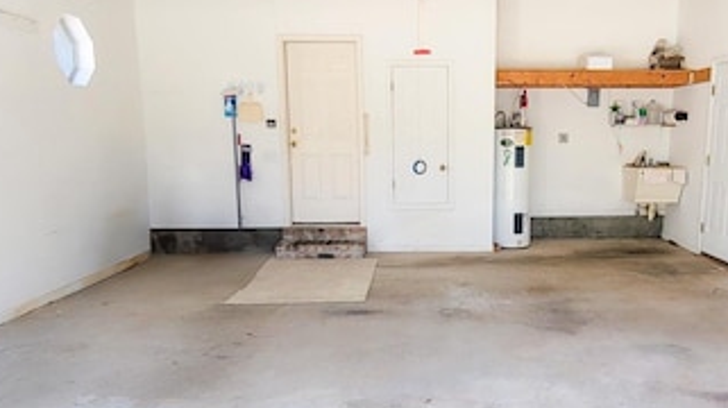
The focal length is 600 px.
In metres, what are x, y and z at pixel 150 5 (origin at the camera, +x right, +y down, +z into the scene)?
(-2.20, -2.09, 6.84)

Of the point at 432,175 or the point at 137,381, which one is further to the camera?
the point at 432,175

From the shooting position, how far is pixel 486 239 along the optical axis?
6.70 metres

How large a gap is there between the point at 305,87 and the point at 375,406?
446 centimetres

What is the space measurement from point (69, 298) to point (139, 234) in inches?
60.1

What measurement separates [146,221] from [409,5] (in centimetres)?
370

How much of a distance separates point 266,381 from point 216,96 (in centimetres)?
420

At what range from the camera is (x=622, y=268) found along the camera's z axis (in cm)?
570

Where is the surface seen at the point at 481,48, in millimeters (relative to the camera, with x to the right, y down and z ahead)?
(1300, -1662, 6436)

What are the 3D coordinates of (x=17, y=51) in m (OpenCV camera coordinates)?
(-2.52, -1.12, 4.87)

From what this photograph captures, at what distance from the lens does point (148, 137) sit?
700cm

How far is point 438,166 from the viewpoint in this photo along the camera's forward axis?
665 centimetres

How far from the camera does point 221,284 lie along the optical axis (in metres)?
5.63

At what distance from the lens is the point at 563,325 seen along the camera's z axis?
162 inches

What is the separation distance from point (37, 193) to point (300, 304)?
7.28 feet

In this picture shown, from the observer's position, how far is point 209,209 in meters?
7.03

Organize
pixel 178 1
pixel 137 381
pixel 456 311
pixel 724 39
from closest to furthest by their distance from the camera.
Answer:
1. pixel 137 381
2. pixel 456 311
3. pixel 724 39
4. pixel 178 1

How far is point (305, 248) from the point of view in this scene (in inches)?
262

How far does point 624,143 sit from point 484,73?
6.88ft

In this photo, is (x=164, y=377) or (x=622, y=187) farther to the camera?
(x=622, y=187)

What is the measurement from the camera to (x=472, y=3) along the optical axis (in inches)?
252

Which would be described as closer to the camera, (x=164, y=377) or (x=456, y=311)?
(x=164, y=377)

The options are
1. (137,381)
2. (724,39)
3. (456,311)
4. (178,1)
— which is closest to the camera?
(137,381)
